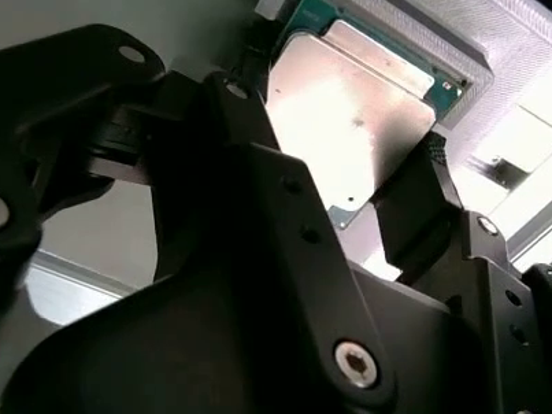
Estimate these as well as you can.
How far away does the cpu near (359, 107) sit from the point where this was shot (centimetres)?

I'd estimate 14.3 centimetres.

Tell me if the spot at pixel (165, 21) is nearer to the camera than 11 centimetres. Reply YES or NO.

NO

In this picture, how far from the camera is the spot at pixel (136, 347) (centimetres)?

Around 6.5 centimetres.

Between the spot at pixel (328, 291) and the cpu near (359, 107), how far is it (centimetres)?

~7.8 centimetres

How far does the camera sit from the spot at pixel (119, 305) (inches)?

Around 2.8 inches.

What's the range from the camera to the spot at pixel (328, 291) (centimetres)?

7.6 centimetres or so.

